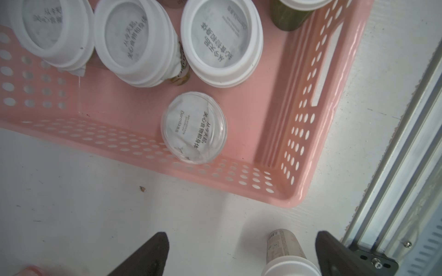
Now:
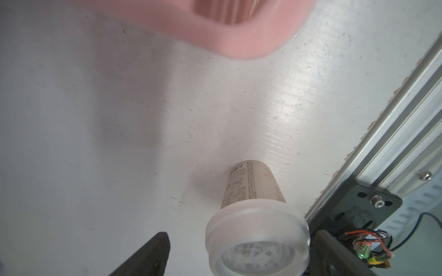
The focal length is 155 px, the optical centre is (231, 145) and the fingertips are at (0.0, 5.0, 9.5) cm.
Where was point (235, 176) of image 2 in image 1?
[273, 240]
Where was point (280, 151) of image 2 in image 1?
[300, 223]
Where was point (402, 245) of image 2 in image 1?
out of view
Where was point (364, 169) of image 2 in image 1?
[362, 237]
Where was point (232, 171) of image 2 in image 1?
[270, 236]
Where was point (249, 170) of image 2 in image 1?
[282, 237]
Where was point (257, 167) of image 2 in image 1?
[287, 234]
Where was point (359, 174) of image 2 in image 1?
[359, 240]
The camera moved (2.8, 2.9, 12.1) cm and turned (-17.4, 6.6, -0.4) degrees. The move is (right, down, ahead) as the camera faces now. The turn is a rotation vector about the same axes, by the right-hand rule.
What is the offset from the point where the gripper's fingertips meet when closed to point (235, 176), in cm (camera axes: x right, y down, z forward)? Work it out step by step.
In image 1: (273, 240)
Lens distortion: small
Without the rotation = (273, 240) rotated by (17.4, -6.6, 0.4) degrees = (250, 183)
Parallax in x = 250 - 235 = 15 px
Pixels from centre = 250 - 231 = 19 px
Depth = (focal length * move right - pixels from centre * move ahead) / parallax = (155 * 2.8 - 19 * 12.1) / 15 = (434 - 229.9) / 15 = 204.1 / 15 = 13.6 cm
Right of the camera ≈ 0.3 cm
Down from the camera ≈ 2.5 cm
From the fingertips = (right, down, depth) - fingertips = (0.3, 2.5, 13.6) - (0.0, 5.0, 9.5) = (0.3, -2.5, 4.1) cm
Is that point where the fingertips would close? no
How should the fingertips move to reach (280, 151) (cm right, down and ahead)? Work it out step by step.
In image 1: (300, 223)
Lens distortion: small, but non-square pixels can throw off triangulation
Depth by eye ≈ 14.9 cm
Right of the camera = (x - centre x) * depth / focal length = (280 - 231) * 14.9 / 155 = 4.7 cm
Down from the camera = (y - centre y) * depth / focal length = (151 - 145) * 14.9 / 155 = 0.6 cm
From the fingertips = (right, down, depth) - fingertips = (4.7, 0.6, 14.9) - (0.0, 5.0, 9.5) = (4.7, -4.4, 5.4) cm
Is that point where the fingertips would close? no
